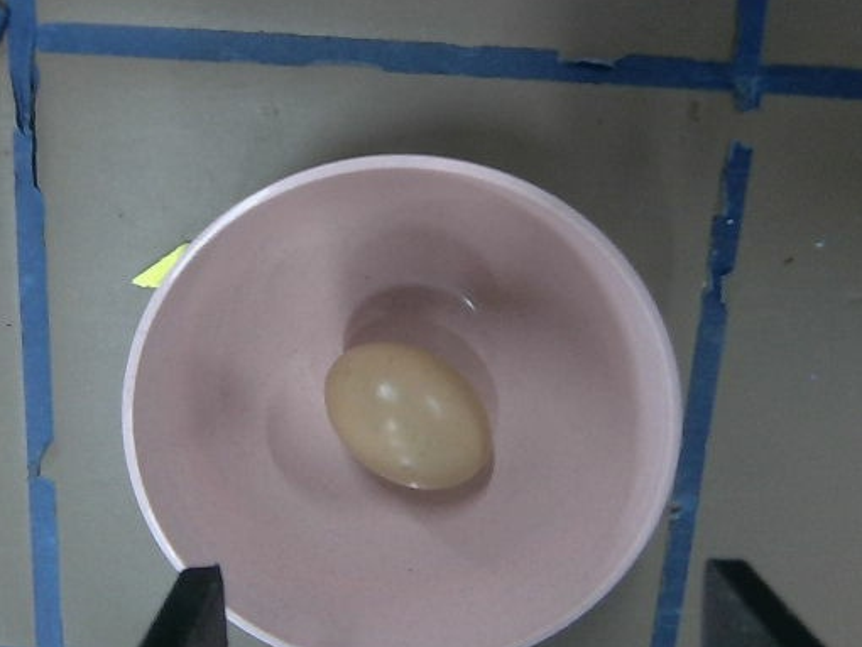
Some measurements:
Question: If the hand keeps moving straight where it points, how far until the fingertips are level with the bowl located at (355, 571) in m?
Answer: The bowl is 0.090 meters ahead.

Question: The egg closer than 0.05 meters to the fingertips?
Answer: No

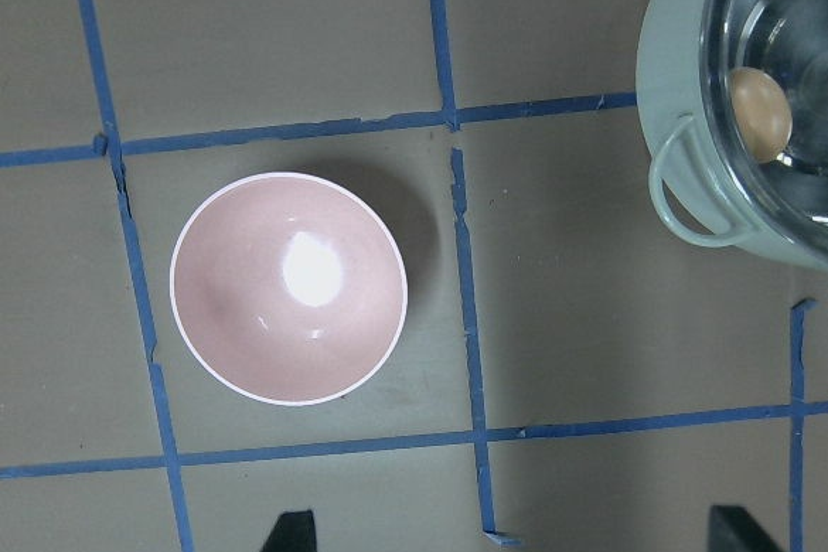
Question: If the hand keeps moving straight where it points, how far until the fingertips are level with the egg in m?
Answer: The egg is 0.228 meters ahead.

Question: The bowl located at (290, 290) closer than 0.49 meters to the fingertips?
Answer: Yes

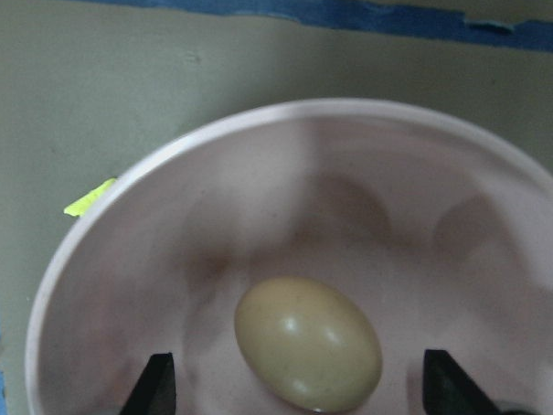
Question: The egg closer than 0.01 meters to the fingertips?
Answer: No

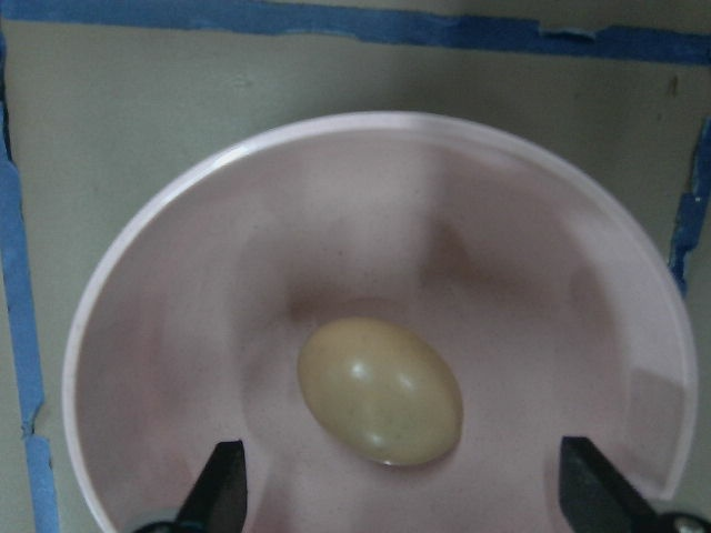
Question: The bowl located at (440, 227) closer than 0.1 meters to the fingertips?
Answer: Yes

